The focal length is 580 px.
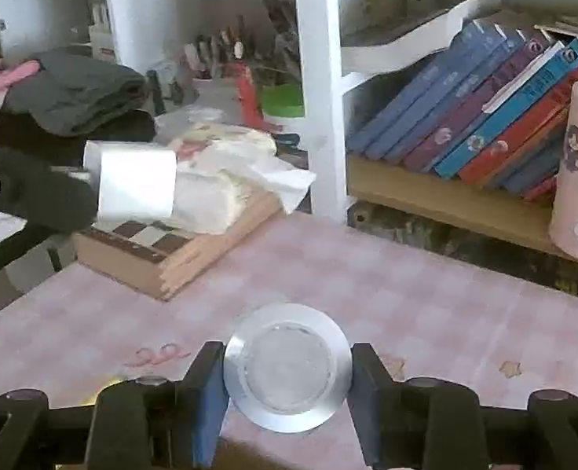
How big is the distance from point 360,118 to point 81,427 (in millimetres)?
673

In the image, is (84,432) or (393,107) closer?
(84,432)

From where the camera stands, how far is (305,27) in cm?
59.4

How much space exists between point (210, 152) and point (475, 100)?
0.976ft

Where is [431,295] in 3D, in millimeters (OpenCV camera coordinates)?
(144, 62, 579)

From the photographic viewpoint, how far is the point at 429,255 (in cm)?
63.5

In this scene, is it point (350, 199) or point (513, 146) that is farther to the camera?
point (350, 199)

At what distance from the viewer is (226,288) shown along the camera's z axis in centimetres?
61.4

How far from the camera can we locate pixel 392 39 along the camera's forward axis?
59.8cm

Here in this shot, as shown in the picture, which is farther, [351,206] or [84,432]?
[351,206]

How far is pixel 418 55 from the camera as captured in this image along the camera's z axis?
588 millimetres

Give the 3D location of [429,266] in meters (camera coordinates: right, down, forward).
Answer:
(0.152, 0.035, 0.619)

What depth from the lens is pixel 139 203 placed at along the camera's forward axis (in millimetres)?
201

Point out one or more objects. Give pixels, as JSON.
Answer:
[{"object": "spray bottle", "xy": [289, 378]}]

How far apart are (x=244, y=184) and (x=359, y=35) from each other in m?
0.24

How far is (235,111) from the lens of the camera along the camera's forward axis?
79.4 cm

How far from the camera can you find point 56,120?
0.87m
